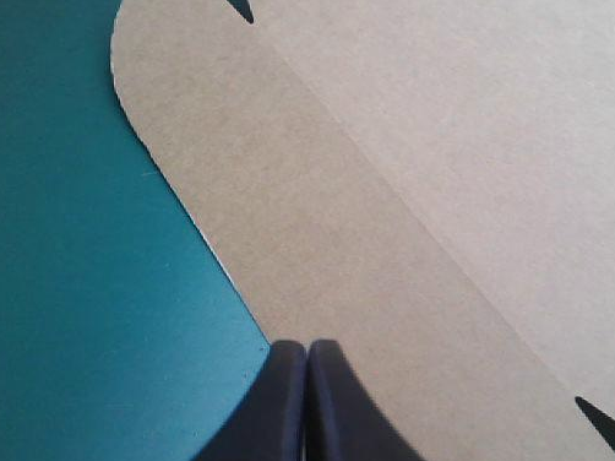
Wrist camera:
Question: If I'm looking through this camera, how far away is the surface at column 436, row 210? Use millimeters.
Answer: around 338 mm

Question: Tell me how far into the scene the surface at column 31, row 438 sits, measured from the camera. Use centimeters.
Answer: around 28 cm

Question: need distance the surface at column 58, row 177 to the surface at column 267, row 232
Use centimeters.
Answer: around 13 cm

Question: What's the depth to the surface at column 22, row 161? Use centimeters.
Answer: around 35 cm

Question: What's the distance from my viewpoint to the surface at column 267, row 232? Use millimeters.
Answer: around 335 mm

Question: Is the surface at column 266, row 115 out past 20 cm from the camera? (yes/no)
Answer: yes

